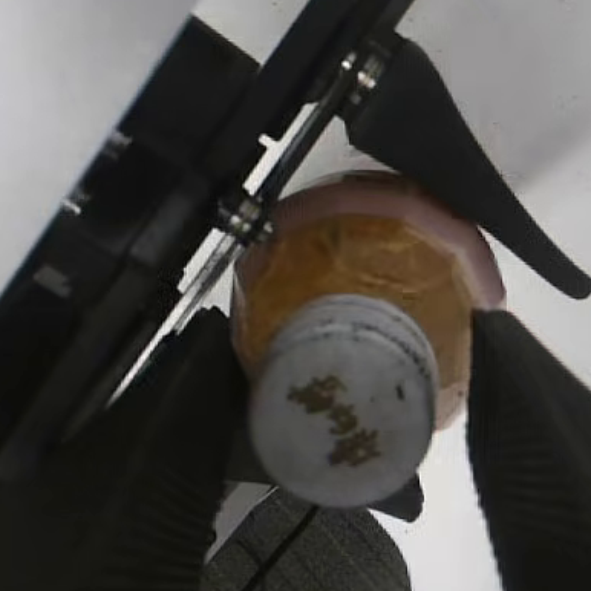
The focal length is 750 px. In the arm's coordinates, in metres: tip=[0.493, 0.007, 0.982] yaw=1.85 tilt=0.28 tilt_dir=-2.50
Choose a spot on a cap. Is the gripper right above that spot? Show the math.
Cap: at (342, 401)
Where the gripper would land: (351, 373)
Error right in the picture: about -0.001 m
Error up in the picture: about -0.002 m
Picture right, in the arm's axes = (cos(yaw), sin(yaw)) = (cos(1.85), sin(1.85)) = (-0.276, 0.961)
Picture up, in the arm's axes = (-sin(yaw), cos(yaw)) = (-0.961, -0.276)
Move = error right * picture right + error up * picture up = -0.001 * (-0.276, 0.961) + (-0.002) * (-0.961, -0.276) = (0.002, 0.000) m
Goal = tip + move = (0.493, 0.007) + (0.002, 0.000) = (0.495, 0.007) m
Distance to move = sqrt(0.002^2 + 0.000^2) = 0.002 m
Lined up (within 0.02 m)? 0.002 < 0.02, so yes
